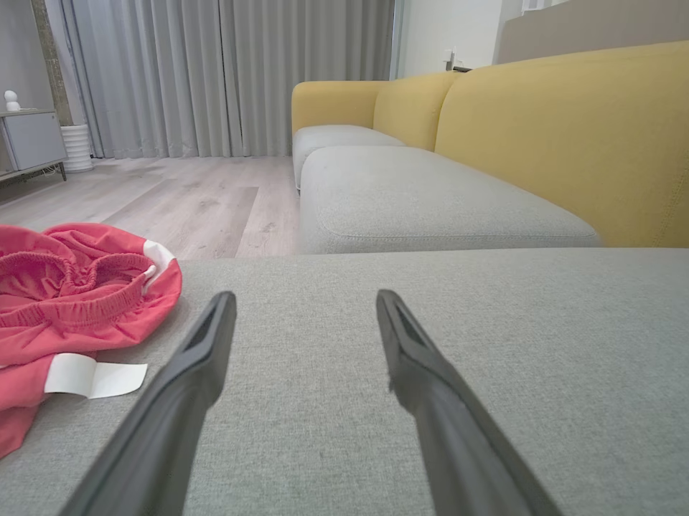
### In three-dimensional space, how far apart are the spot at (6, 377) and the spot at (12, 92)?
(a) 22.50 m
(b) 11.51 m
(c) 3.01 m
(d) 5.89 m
c

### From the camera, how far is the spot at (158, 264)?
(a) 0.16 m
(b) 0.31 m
b

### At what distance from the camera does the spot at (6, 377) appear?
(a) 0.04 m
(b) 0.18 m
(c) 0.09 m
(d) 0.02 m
b

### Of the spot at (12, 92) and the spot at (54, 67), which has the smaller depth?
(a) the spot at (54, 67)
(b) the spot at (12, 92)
b

